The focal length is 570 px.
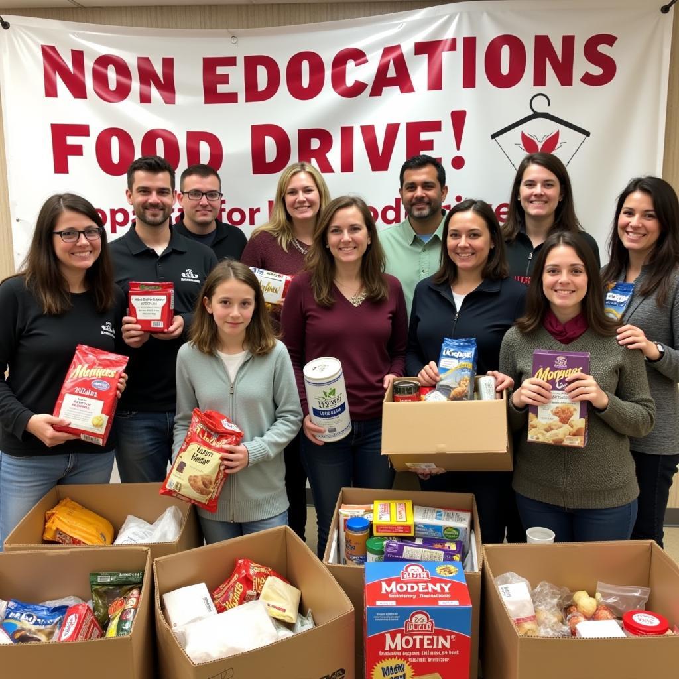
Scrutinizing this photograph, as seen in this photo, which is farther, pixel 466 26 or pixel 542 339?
pixel 466 26

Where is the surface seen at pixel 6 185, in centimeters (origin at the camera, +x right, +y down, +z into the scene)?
(-174, -80, 295)

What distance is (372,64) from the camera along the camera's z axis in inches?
105

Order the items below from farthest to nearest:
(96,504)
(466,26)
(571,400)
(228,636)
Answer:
(466,26)
(96,504)
(571,400)
(228,636)

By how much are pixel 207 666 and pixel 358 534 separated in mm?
514

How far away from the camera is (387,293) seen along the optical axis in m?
1.99

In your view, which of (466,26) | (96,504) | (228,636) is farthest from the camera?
(466,26)

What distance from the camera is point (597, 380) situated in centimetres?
154

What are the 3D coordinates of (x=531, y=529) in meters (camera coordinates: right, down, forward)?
(0.52, 0.52, 1.53)

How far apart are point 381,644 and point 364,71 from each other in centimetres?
243

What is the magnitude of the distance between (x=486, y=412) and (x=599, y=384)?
1.22 ft

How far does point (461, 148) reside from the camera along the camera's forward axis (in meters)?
2.70

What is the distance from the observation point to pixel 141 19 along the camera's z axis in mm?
2781

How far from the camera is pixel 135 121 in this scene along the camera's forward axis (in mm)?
2777

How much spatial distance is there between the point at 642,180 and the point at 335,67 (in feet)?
4.96

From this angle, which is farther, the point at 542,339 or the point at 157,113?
the point at 157,113

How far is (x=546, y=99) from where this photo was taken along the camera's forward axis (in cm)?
262

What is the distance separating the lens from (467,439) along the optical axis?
1.41m

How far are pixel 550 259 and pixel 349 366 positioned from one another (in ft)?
2.40

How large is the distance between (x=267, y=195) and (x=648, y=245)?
1.75 m

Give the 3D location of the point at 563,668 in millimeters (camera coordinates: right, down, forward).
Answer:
(408, 598, 1028)

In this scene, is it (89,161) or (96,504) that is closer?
(96,504)

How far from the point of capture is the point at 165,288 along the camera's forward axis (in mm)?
1839
